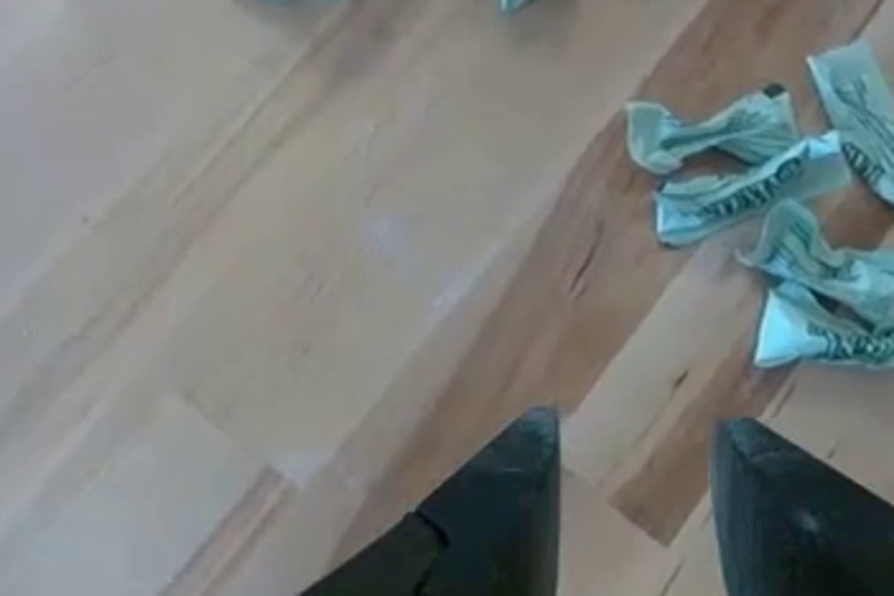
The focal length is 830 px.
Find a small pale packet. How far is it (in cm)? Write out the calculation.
Pixel: (750, 128)
Edges: (627, 140), (796, 120)
Apparent size = √((796 − 627)² + (140 − 120)²) = 170 px
Actual size ≈ 5.2 cm
Distance from the camera = focal length × actual size ÷ apparent size = 830 × 5.2 ÷ 170 = 25.4 cm
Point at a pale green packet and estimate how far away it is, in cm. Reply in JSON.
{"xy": [862, 278], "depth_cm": 24.0}
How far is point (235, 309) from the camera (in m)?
0.222
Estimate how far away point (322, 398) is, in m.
0.223
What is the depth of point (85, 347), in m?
0.215
